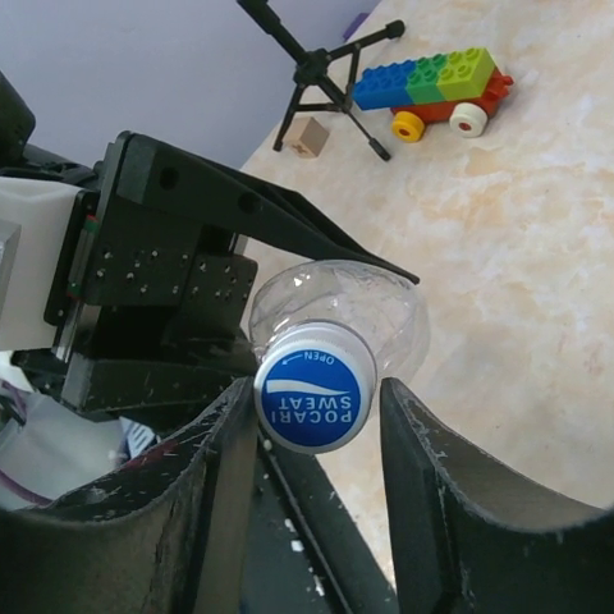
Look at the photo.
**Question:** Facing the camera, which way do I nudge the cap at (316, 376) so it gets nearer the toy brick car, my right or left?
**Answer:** Left.

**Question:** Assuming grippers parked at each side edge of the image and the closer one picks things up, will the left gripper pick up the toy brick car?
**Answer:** No.

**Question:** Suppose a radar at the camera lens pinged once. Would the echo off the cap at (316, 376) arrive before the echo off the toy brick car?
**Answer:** Yes.

